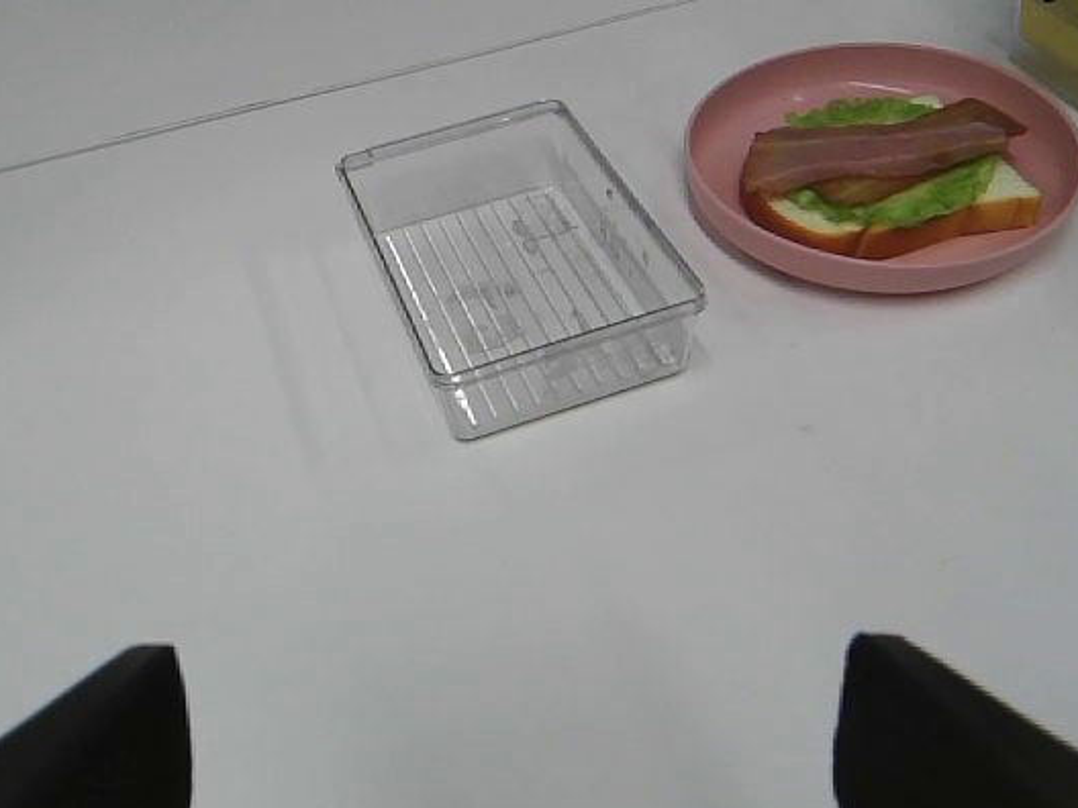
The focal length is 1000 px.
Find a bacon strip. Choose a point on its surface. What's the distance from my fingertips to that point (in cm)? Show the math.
Where the fingertips would meet: at (508, 710), depth ≈ 12.1 cm
Bacon strip: at (791, 158), depth ≈ 54.6 cm
Ahead = object depth − fingertip depth = 54.6 − 12.1 = 42.5 cm
Right of the fingertips ≈ 15.2 cm
Down from the fingertips ≈ -18.7 cm
Straight-line distance = √(ahead² + right² + down²) = √(42.5² + 15.2² + (-18.7)²) = 48.9 cm
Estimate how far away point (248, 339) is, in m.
0.534
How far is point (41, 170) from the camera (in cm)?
65.2
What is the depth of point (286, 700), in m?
0.395
